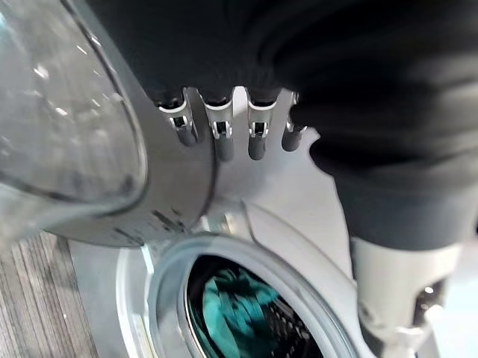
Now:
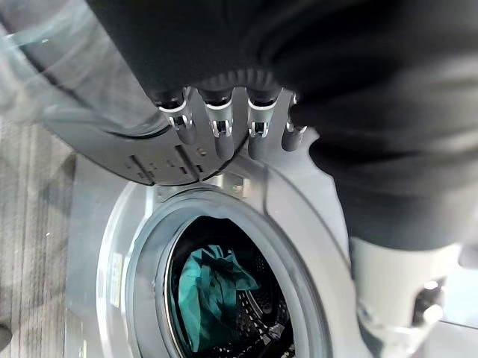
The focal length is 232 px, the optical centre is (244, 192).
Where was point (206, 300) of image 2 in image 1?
[234, 322]
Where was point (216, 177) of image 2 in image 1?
[201, 219]
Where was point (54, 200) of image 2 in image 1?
[59, 281]
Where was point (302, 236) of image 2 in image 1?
[295, 256]
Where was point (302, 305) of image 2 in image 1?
[316, 319]
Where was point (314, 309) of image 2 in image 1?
[328, 319]
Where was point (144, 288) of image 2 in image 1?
[171, 337]
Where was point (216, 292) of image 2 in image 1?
[242, 312]
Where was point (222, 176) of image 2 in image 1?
[205, 218]
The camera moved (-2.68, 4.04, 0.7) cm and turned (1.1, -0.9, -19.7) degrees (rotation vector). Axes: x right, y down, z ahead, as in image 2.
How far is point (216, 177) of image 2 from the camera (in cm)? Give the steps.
Same point in image 1: (201, 219)
Lens distortion: small
Without the rotation = (201, 219) rotated by (-1.1, 0.9, 19.7) degrees = (197, 208)
Disparity in y = 208 − 177 = 31 px
Pixels from centre = 208 − 192 = 16 px
Depth = (focal length × move down − pixels from centre × move ahead) ÷ disparity = (232 × 4.04 − 16 × 0.7) ÷ 31 = (937.28 − 11.2) ÷ 31 = 926.08 ÷ 31 = 29.9 cm
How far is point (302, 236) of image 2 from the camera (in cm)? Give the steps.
Same point in image 1: (295, 256)
Lens distortion: small
Without the rotation = (295, 256) rotated by (-1.1, 0.9, 19.7) degrees = (274, 275)
Disparity in y = 275 − 236 = 39 px
Pixels from centre = 275 − 192 = 83 px
Depth = (focal length × move down − pixels from centre × move ahead) ÷ disparity = (232 × 4.04 − 83 × 0.7) ÷ 39 = (937.28 − 58.1) ÷ 39 = 879.18 ÷ 39 = 22.5 cm
